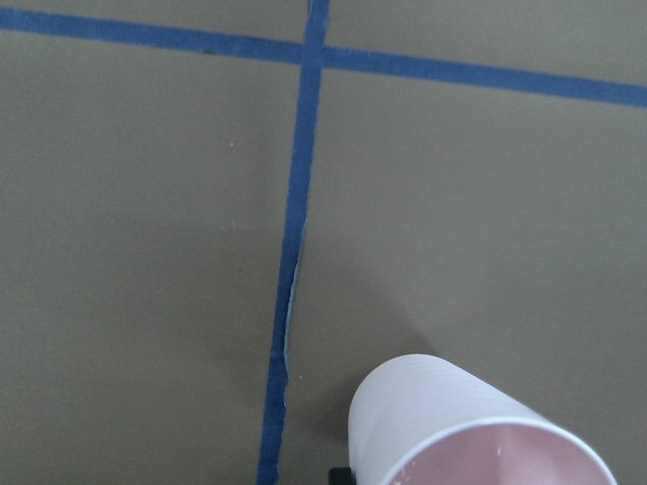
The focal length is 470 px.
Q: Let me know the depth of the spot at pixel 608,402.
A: About 22.1 centimeters
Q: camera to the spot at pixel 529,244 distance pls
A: About 21.9 centimeters
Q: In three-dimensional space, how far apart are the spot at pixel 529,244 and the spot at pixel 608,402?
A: About 8.4 centimeters
